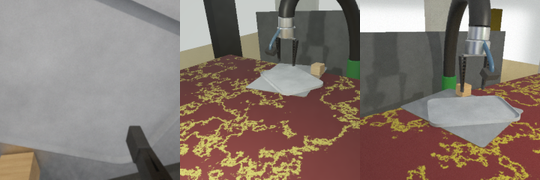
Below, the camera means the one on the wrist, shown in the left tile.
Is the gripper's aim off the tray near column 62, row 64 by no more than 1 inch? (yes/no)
Yes
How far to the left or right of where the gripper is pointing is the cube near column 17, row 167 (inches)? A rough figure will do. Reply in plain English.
The arm's lateral step to align the jaws with the cube near column 17, row 167 is 3 inches to the left.
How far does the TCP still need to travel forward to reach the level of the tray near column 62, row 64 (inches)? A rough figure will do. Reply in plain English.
The approach-axis offset between the TCP and the tray near column 62, row 64 is 3 inches.
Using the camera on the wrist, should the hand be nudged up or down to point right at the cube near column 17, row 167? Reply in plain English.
In the wrist camera frame, the gripper points at the cube near column 17, row 167 by going down.
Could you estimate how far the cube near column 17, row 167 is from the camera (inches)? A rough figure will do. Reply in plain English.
The estimated depth of the cube near column 17, row 167 from the camera is 9 inches.
